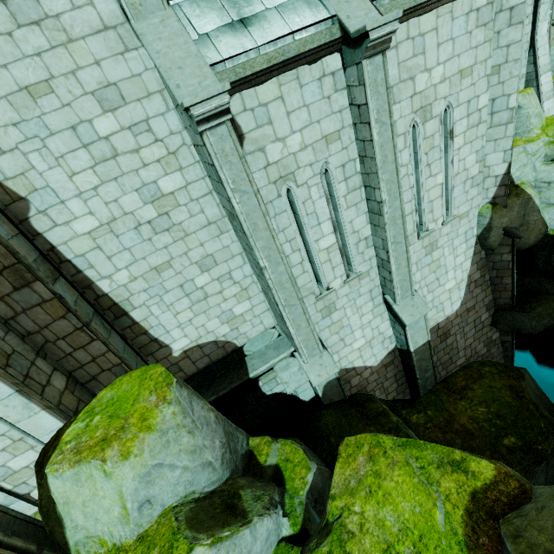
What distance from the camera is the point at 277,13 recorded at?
180 inches

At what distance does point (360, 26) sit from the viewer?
4.42m

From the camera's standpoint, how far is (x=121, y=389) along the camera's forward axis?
14.7ft

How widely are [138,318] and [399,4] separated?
832 centimetres

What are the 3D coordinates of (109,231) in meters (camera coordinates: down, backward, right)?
(-0.94, -5.75, -3.47)

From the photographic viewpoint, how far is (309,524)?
4551mm

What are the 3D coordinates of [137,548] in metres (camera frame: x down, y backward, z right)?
(3.27, -3.34, -1.69)

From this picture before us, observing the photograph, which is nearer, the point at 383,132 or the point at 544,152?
the point at 383,132

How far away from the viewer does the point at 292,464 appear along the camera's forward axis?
5.31 m

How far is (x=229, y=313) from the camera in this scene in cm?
767

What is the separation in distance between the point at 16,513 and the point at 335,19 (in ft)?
28.3

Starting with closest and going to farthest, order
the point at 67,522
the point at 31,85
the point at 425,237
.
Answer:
the point at 67,522 < the point at 31,85 < the point at 425,237

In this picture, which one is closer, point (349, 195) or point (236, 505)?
point (236, 505)

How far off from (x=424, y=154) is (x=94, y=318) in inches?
337

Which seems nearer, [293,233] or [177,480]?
[177,480]

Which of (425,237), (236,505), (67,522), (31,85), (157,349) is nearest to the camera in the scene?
(67,522)

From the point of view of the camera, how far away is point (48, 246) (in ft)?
17.9

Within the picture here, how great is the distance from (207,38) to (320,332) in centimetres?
680

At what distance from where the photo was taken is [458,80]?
6.33 m

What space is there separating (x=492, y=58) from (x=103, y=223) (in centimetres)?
947

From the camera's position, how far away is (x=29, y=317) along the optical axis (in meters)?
5.18

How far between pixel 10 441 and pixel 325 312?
715 centimetres

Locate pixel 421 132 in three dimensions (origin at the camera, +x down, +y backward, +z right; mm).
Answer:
(-3388, -6512, 3408)
